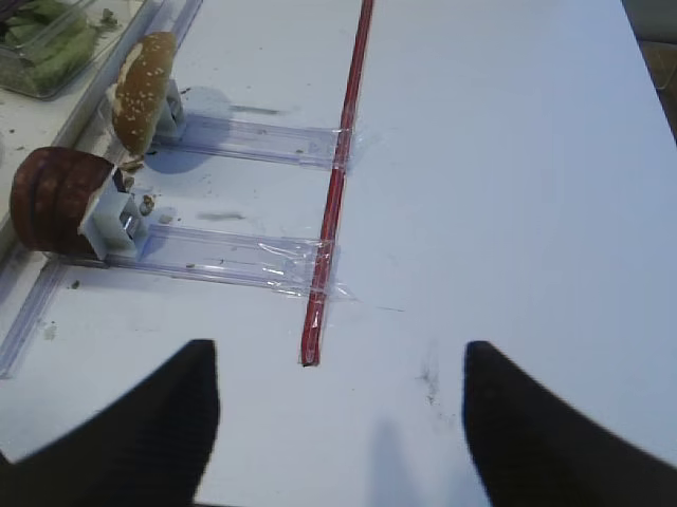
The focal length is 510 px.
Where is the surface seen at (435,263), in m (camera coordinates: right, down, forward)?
(0.062, 0.017, 0.343)

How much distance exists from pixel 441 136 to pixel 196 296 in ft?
0.747

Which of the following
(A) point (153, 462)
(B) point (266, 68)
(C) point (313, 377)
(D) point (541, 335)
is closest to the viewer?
(A) point (153, 462)

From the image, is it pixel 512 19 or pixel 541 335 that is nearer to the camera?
pixel 541 335

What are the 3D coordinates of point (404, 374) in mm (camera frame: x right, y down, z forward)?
(36, 79, 298)

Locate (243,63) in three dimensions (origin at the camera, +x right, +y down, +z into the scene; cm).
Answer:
(-8.6, -15.3, 45.7)

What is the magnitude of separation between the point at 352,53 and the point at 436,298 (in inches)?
10.19

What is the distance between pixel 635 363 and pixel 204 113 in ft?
1.151

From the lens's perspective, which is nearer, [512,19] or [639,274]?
[639,274]

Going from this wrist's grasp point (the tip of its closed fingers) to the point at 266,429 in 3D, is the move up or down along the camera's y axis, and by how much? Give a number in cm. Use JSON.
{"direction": "down", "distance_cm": 6.9}

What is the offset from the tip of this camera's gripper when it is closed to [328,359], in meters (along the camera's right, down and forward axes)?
(-0.007, 0.038, 0.181)

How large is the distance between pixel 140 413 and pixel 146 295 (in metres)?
0.249

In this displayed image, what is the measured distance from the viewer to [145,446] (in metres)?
0.082

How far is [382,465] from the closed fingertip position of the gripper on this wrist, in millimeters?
173

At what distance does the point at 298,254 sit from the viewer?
1.125 feet

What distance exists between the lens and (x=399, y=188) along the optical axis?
0.381m

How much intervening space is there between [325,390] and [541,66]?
1.186 ft

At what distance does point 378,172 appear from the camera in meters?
0.390

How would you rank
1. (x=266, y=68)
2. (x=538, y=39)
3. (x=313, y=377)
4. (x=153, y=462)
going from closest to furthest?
(x=153, y=462), (x=313, y=377), (x=266, y=68), (x=538, y=39)

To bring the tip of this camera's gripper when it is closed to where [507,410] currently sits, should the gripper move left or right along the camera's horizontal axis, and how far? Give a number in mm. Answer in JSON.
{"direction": "right", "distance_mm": 30}

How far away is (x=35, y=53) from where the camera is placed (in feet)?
1.274

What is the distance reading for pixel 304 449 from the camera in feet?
0.891

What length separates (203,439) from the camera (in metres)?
0.109

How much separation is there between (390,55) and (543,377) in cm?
31.2

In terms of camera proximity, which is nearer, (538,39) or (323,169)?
(323,169)

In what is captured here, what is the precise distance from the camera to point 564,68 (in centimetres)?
47.6

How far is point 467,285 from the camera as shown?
33.5 cm
